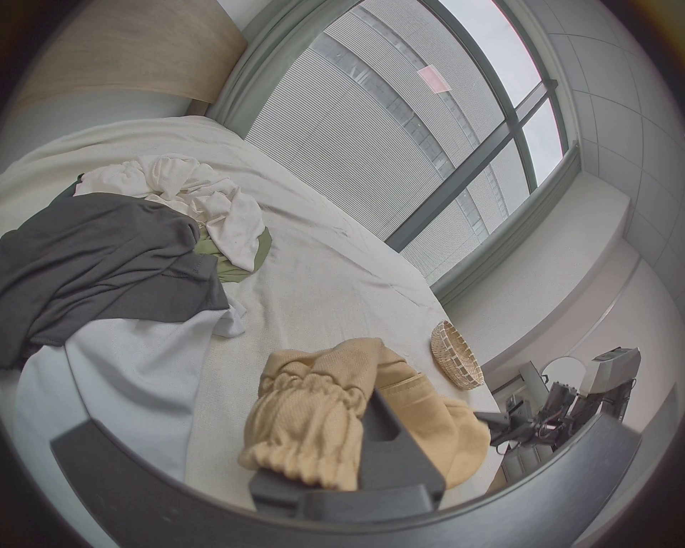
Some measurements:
Estimate the depth separation of pixel x=326, y=196 relative to pixel x=433, y=320. I need it in feet.
1.3 feet
Which object has the greater depth, pixel x=264, y=292 or pixel x=380, y=216?
Pixel x=380, y=216
Which one is deeper in the image, pixel x=401, y=132 or pixel x=433, y=197?
Pixel x=433, y=197
How much is the distance from pixel x=264, y=292 to pixel x=433, y=320 in feet?
2.7 feet
Give me the depth of pixel x=410, y=271. I need it in feet.
4.1 feet
